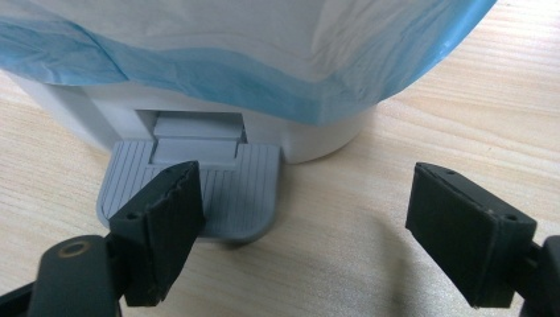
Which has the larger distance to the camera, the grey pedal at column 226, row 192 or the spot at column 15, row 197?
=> The spot at column 15, row 197
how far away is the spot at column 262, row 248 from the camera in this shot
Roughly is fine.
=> 111mm
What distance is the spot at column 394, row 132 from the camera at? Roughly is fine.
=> 142mm
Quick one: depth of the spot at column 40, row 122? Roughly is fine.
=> 148mm
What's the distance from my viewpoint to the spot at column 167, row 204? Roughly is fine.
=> 69mm
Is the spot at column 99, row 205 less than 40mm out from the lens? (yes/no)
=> No
